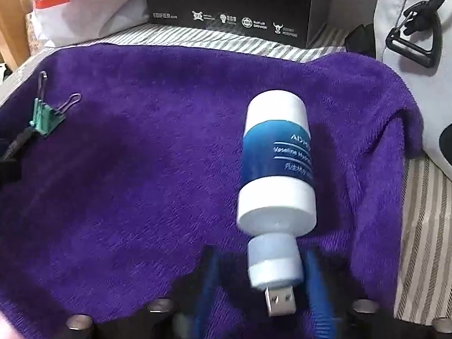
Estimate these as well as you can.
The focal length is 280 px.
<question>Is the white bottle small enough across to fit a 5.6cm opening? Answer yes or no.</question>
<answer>yes</answer>
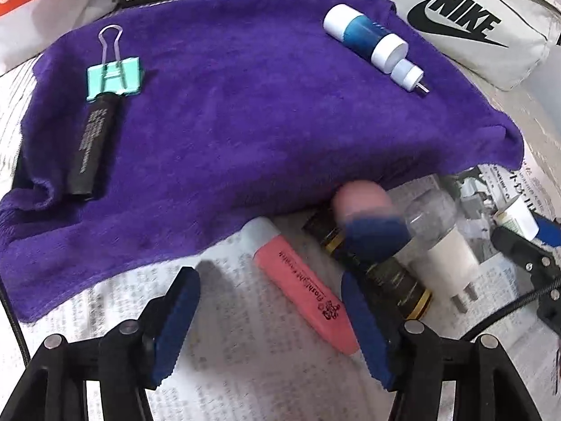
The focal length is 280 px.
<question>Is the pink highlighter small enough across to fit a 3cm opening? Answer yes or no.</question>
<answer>yes</answer>
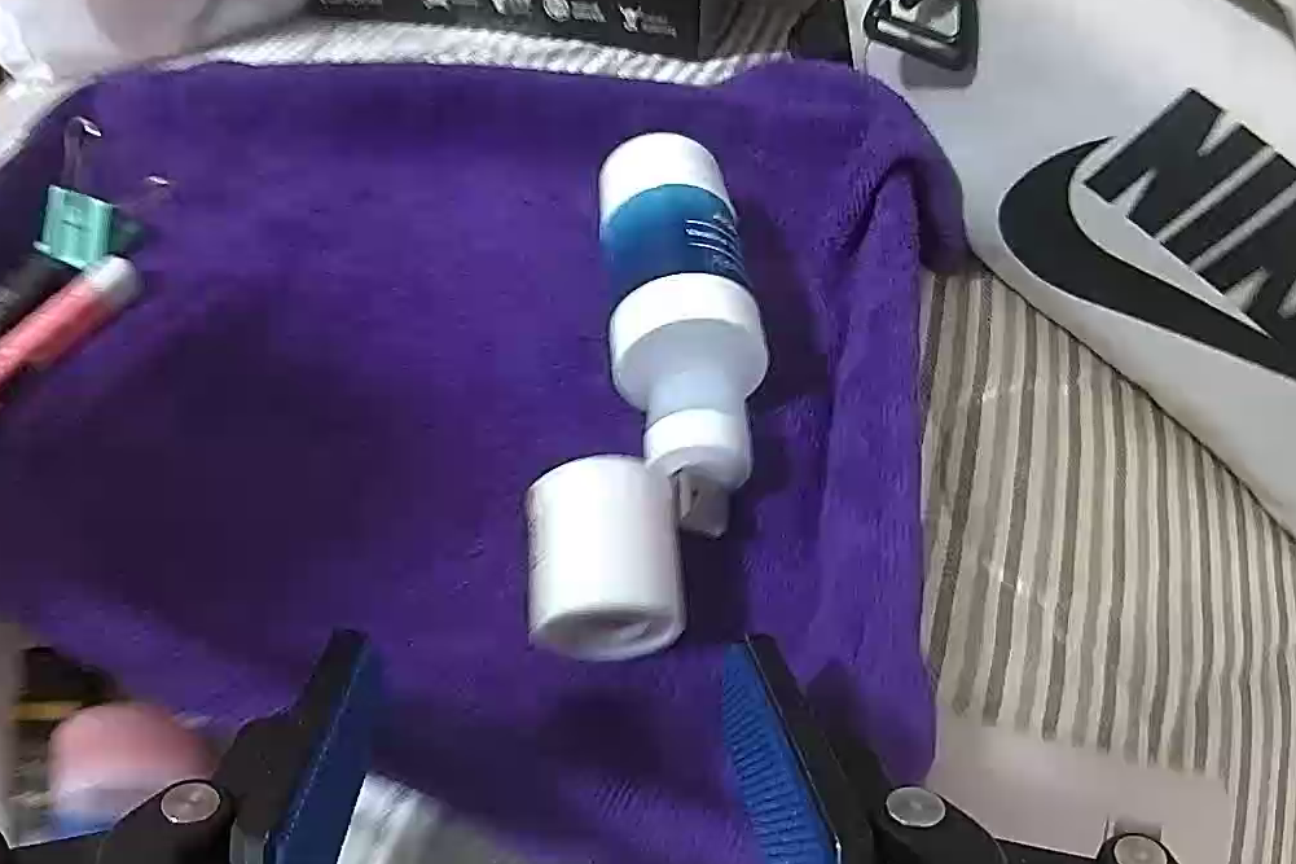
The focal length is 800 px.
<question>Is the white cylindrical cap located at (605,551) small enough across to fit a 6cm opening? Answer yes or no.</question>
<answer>yes</answer>
